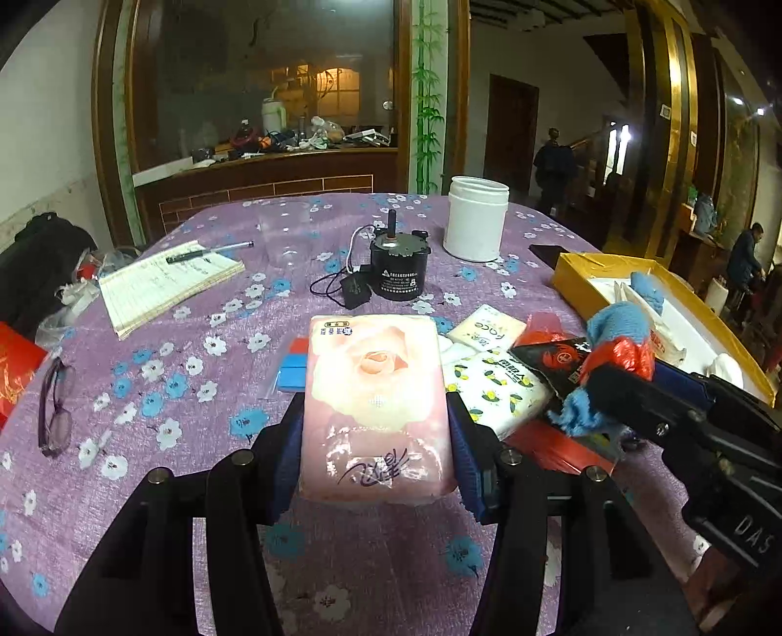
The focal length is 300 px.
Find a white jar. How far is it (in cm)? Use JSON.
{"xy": [474, 217], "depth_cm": 35.8}
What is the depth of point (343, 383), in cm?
10.8
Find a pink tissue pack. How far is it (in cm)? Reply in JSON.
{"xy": [374, 406], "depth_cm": 10.3}
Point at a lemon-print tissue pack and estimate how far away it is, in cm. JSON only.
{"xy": [494, 387], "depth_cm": 15.2}
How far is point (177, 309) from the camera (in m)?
0.29
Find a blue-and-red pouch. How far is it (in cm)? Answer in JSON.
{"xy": [293, 367], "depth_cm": 20.7}
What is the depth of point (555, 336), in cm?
20.6
